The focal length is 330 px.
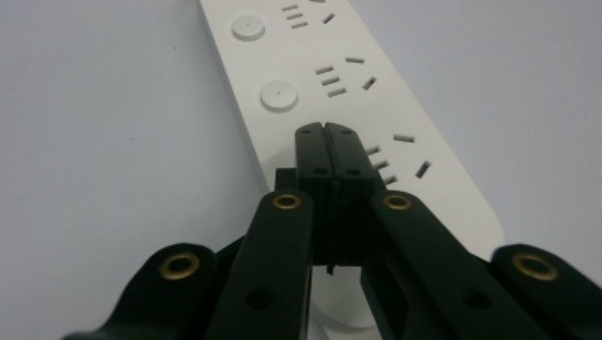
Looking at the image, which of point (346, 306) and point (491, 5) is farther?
point (491, 5)

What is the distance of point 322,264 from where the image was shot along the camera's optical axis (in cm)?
8.5

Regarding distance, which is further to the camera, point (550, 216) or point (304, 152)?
point (550, 216)

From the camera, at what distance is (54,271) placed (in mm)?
130

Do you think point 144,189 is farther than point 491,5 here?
No

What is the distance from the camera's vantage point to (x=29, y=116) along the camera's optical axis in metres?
0.16

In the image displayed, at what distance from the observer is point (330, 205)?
3.24 inches

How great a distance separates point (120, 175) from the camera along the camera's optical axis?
0.487 ft

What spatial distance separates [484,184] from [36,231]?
0.20 metres

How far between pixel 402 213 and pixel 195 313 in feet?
0.15

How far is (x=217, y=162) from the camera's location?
15.1 centimetres

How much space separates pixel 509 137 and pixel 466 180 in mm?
70

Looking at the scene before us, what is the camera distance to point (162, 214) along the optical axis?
0.14 meters

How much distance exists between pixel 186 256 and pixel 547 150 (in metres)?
0.17

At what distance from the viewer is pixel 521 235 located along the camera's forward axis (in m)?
0.14

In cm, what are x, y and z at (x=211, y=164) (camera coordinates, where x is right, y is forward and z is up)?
(-4.1, 15.1, 0.3)

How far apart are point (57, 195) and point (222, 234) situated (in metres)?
0.08

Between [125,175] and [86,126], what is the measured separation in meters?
0.04

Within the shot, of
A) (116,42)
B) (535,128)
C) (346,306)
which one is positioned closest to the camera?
(346,306)

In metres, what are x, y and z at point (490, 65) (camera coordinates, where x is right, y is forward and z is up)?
(0.108, 0.183, 0.060)

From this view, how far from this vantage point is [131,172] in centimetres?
14.9

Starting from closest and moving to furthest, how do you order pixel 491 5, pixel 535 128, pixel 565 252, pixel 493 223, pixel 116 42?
1. pixel 493 223
2. pixel 565 252
3. pixel 535 128
4. pixel 116 42
5. pixel 491 5

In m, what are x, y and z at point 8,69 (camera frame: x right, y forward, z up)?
(-0.160, 0.176, 0.055)
